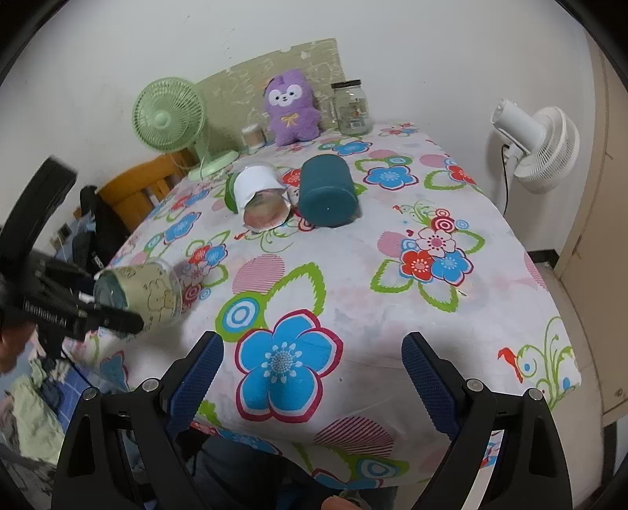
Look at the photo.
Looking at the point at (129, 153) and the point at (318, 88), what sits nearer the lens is the point at (318, 88).
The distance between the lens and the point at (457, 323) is 0.152 m.
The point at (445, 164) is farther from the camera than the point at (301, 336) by 0.144 m.
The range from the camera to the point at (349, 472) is 0.140 m.
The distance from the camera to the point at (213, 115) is 0.617 m.
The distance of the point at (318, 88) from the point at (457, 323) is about 0.683 m.
